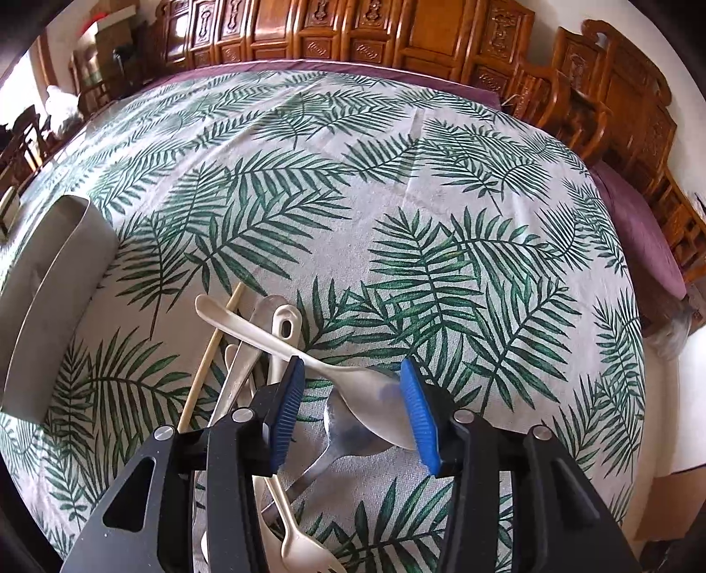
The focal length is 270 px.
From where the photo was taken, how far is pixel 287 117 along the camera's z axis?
0.28 meters

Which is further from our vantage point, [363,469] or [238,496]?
[363,469]

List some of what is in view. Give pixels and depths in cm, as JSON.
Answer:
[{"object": "cream spoon", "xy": [374, 388], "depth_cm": 12.1}]

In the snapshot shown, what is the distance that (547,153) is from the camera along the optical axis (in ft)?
0.98

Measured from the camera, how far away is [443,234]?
0.19 meters

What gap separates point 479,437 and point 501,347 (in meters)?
0.11

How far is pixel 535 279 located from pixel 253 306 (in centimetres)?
20.7

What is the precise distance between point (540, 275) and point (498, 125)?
0.30 metres

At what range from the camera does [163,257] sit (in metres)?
0.17

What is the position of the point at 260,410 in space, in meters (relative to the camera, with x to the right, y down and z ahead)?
(-0.029, 0.036, 0.078)

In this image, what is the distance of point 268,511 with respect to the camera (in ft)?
0.33

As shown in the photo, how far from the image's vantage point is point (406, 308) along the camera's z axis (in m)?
0.16

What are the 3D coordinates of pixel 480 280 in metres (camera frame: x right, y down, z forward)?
(0.090, -0.012, 0.176)

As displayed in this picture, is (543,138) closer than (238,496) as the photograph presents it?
No

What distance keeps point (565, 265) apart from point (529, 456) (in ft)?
0.70

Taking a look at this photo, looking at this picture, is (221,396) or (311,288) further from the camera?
(311,288)

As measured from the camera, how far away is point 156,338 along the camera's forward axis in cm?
14.4

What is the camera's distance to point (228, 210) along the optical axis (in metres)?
0.20
